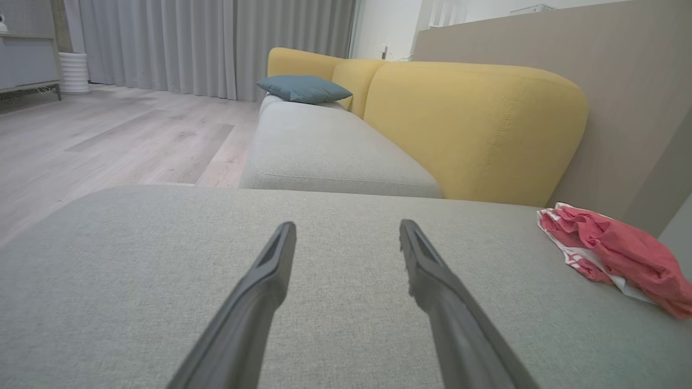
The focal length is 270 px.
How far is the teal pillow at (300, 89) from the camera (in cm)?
180.5
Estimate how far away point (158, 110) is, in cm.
234.5
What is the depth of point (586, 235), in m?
0.364
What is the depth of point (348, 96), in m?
1.826
